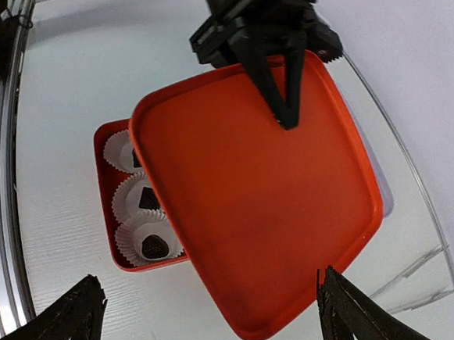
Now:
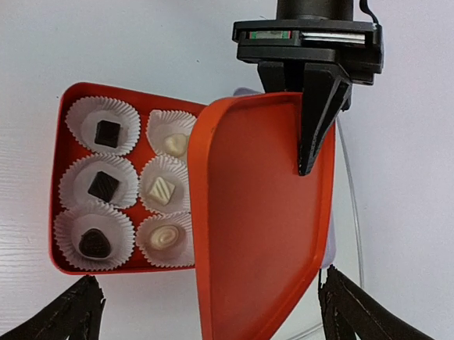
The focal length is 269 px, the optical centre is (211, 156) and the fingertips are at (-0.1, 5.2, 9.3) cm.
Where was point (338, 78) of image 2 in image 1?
[259, 35]
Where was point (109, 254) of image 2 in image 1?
[169, 252]
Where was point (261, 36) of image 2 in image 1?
[202, 39]
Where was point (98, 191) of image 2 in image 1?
[146, 203]
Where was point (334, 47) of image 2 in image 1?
[242, 14]
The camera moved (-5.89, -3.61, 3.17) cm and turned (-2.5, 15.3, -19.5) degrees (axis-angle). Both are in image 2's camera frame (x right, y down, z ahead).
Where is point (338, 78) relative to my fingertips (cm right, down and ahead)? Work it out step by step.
Same point in image 1: (259, 35)
Lens distortion: significant, but it mostly cancels in the depth
Corrected for the turn = (259, 35) rotated by (2.5, -15.3, 19.5) degrees = (227, 36)
Parallax in x = 227 - 338 = -111 px
Pixels from centre = 227 - 211 = 16 px
Depth = (focal length × move right - pixels from centre × move ahead) / parallax = (269 × (-5.89) - 16 × 3.17) / (-111) = (-1584.41 - 50.72) / (-111) = -1635.13 / (-111) = 14.7 cm
Right of the camera ≈ 7.8 cm
Down from the camera ≈ -4.8 cm
From the fingertips = (right, down, depth) - fingertips = (7.8, -4.8, 14.7) - (-0.1, 5.2, 9.3) = (7.9, -10.0, 5.4) cm
Is that point where the fingertips would close? no
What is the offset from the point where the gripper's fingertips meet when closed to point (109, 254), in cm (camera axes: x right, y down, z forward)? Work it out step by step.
Same point in image 1: (169, 252)
Lens distortion: too large to triangulate
Depth by eye ≈ 25.5 cm
Right of the camera ≈ -10.7 cm
Down from the camera ≈ 10.2 cm
From the fingertips = (right, down, depth) - fingertips = (-10.7, 10.2, 25.5) - (-0.1, 5.2, 9.3) = (-10.6, 5.0, 16.2) cm
Is that point where the fingertips would close? no
